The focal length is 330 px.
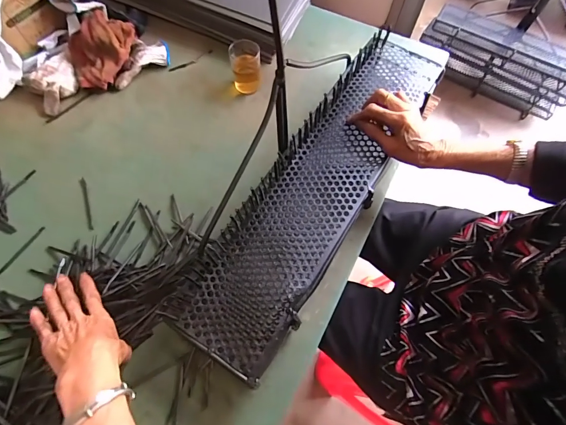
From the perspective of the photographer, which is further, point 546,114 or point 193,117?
point 546,114

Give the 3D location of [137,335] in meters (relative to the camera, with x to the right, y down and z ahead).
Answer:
(-0.207, 0.176, 0.469)

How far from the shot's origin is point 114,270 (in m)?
0.49

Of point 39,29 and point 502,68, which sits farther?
point 502,68

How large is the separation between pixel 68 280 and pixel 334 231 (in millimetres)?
382

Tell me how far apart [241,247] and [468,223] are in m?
0.39

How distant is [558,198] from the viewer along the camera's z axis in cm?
47.8

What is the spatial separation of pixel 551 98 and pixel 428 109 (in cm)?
102.0

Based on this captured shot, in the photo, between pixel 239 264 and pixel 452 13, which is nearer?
pixel 239 264

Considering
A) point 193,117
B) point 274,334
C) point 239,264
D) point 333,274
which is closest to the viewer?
point 274,334

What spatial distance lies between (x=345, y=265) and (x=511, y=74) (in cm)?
130.0

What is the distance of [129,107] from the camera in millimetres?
653

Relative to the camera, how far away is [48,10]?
0.66 m

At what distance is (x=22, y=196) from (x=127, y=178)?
17.2 cm

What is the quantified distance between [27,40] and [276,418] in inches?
32.94

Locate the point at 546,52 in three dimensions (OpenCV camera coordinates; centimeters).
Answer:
(101.7, -61.6, 127.1)

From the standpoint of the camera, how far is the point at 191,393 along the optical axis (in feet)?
1.49

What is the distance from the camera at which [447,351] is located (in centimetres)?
42.3

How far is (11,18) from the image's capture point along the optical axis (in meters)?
0.63

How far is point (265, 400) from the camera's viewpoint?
1.479ft

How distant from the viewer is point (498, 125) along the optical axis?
4.538 feet

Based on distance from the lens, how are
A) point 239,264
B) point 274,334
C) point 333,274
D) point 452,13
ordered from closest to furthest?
point 274,334, point 239,264, point 333,274, point 452,13

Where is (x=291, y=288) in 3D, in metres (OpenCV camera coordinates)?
(0.011, 0.101, 0.434)
